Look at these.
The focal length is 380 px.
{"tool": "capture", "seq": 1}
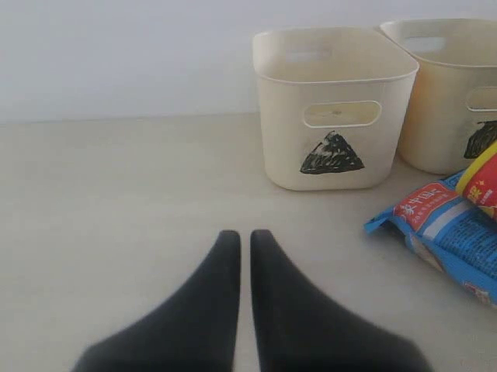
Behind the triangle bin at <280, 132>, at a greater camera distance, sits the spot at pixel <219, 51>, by 7.9 in.
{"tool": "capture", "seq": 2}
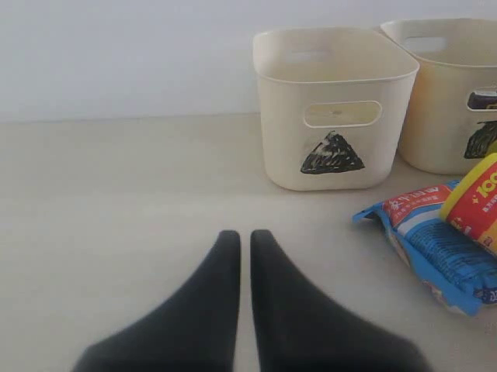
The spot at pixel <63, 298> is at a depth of 13.4 in.
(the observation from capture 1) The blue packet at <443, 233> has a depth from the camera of 12.4 in.
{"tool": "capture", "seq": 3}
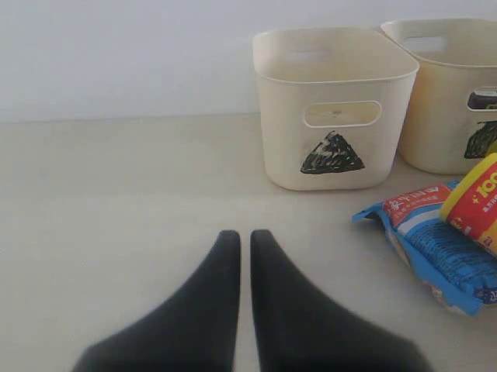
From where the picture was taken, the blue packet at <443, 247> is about 12.1 in away.
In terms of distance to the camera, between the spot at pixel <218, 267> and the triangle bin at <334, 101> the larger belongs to the triangle bin at <334, 101>.
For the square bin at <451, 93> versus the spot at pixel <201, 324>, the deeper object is the square bin at <451, 93>.
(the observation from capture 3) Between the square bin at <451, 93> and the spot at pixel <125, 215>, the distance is 15.1 in.
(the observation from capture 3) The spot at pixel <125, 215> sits 17.3 in from the camera.
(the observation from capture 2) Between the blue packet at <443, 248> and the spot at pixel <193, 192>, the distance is 11.0 in.
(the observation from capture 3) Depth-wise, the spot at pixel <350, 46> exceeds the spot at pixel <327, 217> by 6.1 in.
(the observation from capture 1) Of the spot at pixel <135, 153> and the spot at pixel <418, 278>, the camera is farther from the spot at pixel <135, 153>.
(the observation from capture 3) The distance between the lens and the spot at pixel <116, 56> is 24.5 in.
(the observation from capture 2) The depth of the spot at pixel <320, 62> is 24.1 in.
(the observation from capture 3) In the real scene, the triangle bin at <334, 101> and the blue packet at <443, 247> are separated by 6.5 in, point to point.
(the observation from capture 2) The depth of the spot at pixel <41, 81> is 25.4 in.
